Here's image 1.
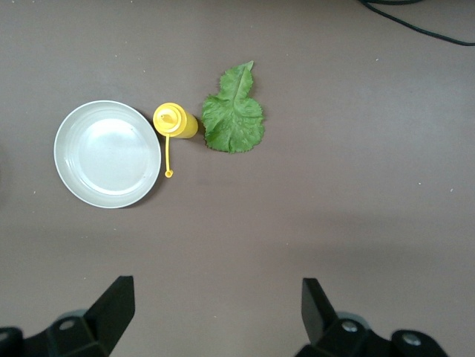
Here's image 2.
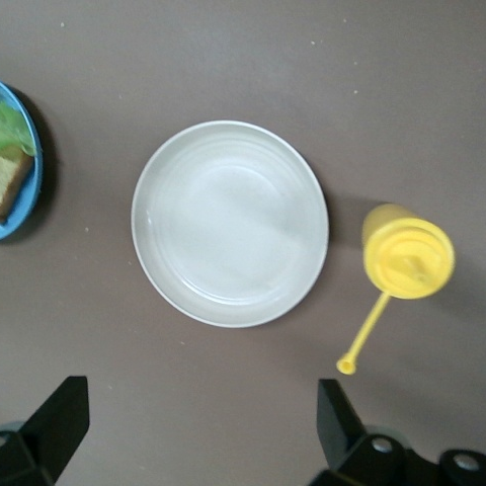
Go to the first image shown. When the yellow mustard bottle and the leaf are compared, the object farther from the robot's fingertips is the leaf.
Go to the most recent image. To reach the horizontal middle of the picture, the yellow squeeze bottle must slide left.
